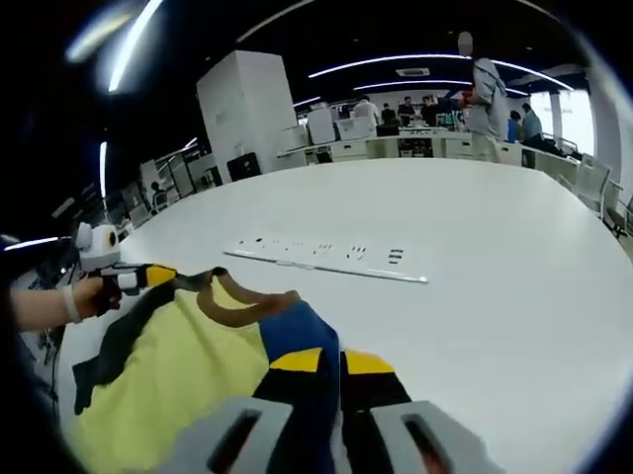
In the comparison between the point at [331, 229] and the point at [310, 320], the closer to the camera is the point at [310, 320].
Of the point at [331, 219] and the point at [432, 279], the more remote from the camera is the point at [331, 219].
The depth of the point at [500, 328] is 4.3 in.
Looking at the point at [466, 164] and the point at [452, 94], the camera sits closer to the point at [466, 164].
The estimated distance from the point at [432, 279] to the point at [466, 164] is 21.9 in.
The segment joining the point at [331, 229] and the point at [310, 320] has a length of 6.6 in.
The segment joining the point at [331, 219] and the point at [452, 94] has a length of 235.2 in.
